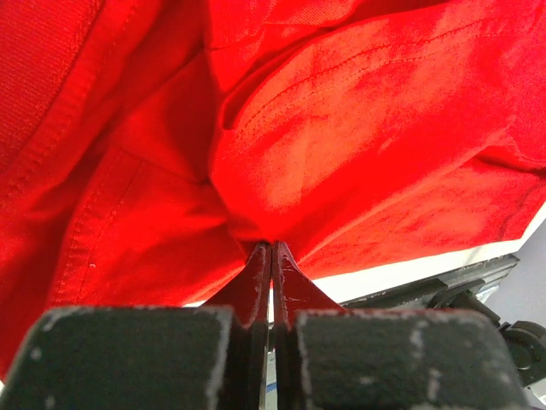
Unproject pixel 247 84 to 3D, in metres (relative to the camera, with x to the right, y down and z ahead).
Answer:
(-0.008, -0.037, 0.101)

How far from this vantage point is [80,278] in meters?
0.11

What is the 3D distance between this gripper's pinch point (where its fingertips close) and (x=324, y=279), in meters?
0.12

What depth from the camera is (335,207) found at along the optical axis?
0.546 feet

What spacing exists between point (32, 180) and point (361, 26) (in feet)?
0.38

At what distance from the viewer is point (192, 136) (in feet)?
0.35

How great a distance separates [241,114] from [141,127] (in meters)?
0.03

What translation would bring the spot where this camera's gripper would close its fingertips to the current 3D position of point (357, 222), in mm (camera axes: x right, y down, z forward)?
(45, -9, 25)

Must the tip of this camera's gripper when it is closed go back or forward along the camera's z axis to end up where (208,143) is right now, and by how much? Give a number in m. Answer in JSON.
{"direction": "back", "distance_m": 0.037}

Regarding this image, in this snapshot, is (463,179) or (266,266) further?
(463,179)

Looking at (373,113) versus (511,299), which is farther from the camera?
(511,299)

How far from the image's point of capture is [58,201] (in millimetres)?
101

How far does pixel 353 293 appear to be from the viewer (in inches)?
11.93

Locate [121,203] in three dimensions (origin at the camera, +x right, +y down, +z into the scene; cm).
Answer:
(-5.0, -0.1, 10.7)

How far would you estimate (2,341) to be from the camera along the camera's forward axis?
0.368 ft

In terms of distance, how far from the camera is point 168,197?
0.12 m

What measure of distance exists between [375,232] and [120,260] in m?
0.17

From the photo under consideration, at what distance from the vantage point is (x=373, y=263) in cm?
26.0

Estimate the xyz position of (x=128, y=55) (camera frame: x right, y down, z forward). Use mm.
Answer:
(-41, -42, 92)

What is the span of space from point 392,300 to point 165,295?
1.016 feet

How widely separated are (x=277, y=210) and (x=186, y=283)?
0.161 feet

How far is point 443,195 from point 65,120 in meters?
0.27

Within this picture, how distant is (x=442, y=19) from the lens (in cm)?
13.5

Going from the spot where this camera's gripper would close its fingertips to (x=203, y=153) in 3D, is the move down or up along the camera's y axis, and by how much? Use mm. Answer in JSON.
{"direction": "up", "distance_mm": 36}

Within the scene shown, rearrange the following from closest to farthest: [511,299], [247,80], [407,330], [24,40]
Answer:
1. [407,330]
2. [24,40]
3. [247,80]
4. [511,299]

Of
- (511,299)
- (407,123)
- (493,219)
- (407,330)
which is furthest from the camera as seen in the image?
(511,299)

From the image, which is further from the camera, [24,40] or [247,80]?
[247,80]
